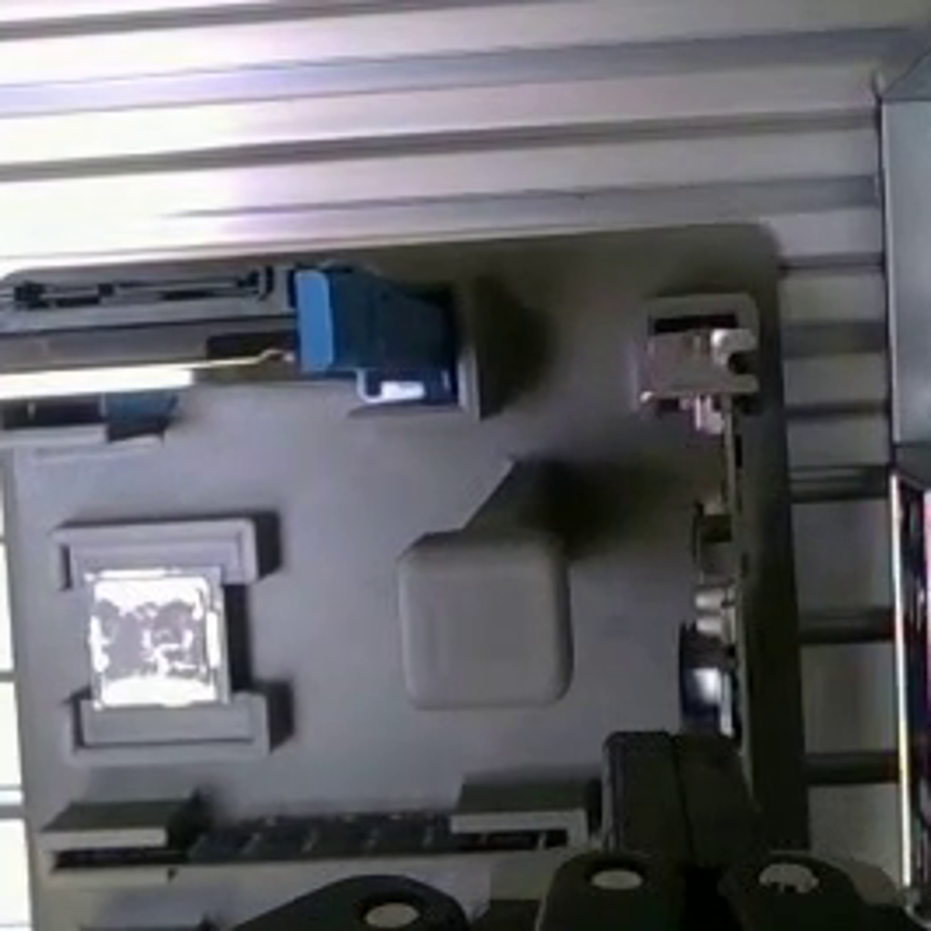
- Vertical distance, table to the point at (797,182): 0 mm
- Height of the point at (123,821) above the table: 23 mm
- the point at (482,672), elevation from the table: 142 mm
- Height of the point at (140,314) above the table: 153 mm
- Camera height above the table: 378 mm
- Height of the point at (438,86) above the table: 0 mm
